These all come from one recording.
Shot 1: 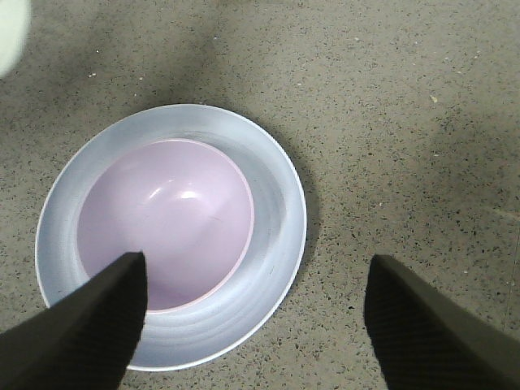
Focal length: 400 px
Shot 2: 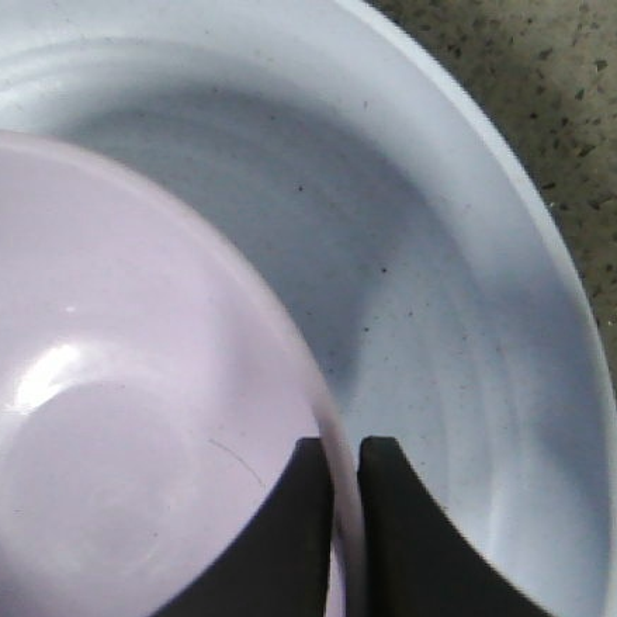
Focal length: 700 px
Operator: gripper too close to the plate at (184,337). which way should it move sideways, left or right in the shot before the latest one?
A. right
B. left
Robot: A.
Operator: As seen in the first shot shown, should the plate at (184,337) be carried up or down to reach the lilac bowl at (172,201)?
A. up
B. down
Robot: A.
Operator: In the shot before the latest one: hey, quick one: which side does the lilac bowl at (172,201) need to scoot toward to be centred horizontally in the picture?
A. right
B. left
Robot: A.
